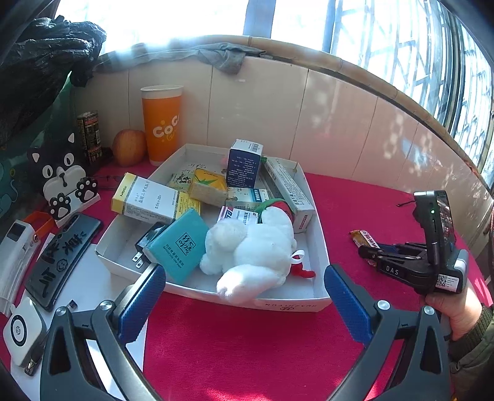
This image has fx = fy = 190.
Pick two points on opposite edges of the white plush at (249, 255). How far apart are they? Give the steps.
True size ≈ 10.4 cm
Edge pixels: (201, 269), (296, 243)
Size in pixels = √((296 - 201)² + (269 - 243)²) = 98 px
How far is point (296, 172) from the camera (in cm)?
39.0
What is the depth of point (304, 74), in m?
0.315
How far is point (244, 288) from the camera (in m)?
0.136
